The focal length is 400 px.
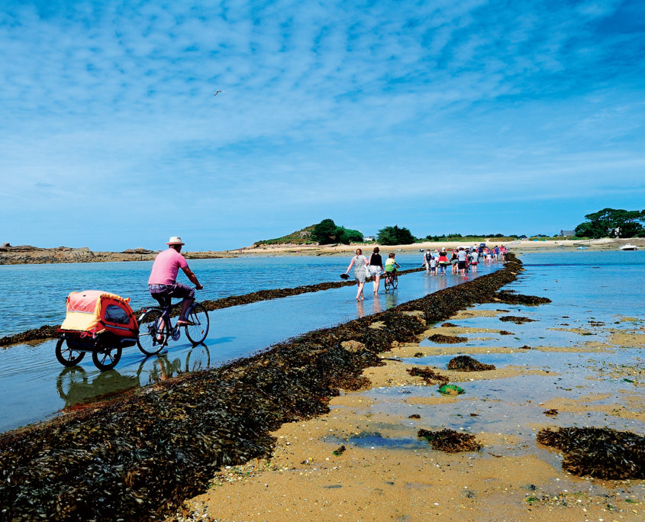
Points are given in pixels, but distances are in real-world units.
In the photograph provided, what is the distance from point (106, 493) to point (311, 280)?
28.6 m

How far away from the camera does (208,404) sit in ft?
16.6

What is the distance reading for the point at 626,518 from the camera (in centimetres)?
287

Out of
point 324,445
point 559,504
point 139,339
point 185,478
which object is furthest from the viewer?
point 139,339

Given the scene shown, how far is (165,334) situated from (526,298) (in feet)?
42.8

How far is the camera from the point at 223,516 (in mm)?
3113

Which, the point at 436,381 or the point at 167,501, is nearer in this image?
the point at 167,501

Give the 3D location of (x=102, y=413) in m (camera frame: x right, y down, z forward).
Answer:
(-2.83, 1.96, 5.12)

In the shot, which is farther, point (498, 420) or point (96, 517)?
point (498, 420)

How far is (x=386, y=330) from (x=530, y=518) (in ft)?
22.2

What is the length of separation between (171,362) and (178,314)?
781 centimetres

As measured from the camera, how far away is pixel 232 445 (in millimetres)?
4238

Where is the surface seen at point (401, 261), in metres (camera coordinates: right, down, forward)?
(13.53, 0.07, 67.81)

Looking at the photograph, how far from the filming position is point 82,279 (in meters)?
40.5

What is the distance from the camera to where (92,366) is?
26.8ft

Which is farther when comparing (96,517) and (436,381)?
(436,381)

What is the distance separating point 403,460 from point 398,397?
1.86 metres

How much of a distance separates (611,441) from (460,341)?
5.28 metres

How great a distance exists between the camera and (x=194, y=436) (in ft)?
13.9

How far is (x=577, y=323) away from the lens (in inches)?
415

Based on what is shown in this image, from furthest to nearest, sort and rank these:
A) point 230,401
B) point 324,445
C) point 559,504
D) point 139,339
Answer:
point 139,339 → point 230,401 → point 324,445 → point 559,504

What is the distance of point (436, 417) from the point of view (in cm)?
485

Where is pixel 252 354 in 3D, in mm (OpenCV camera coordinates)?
(-1517, 2020, 8594)
